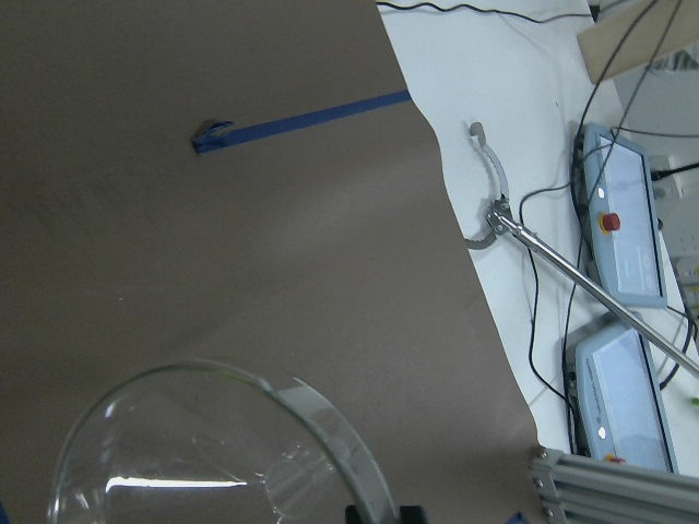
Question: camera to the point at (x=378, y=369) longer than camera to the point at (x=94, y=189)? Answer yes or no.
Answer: Yes

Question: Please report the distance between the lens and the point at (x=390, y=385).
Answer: About 16.1 in

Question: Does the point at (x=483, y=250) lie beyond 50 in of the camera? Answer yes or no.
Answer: No

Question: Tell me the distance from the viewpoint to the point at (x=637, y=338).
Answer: About 32.5 in

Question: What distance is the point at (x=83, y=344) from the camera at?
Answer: About 11.0 in

